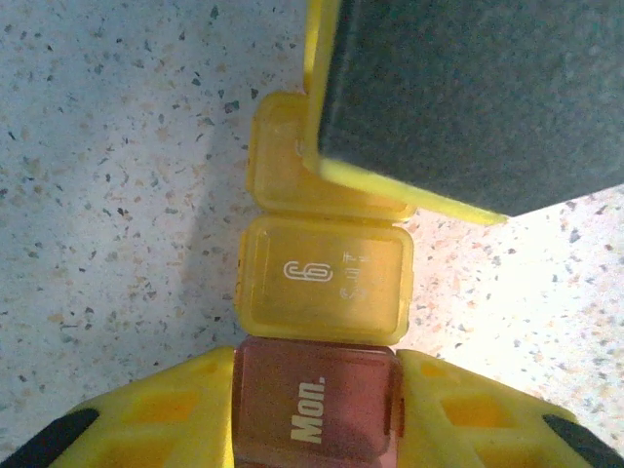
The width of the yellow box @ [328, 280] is 2.8 centimeters.
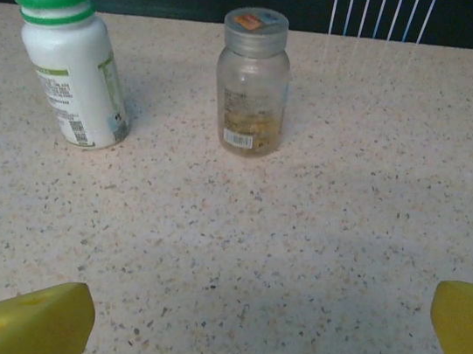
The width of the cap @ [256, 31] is 3.7 centimeters.
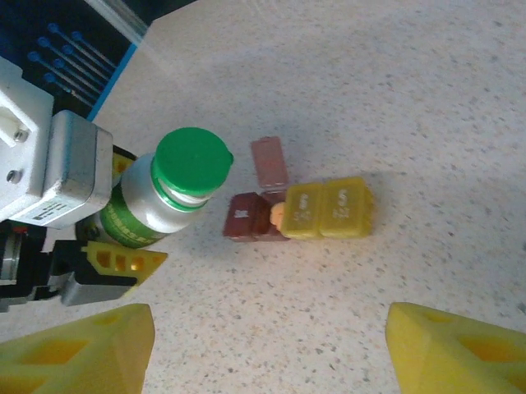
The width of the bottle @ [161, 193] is 4.7 centimeters.
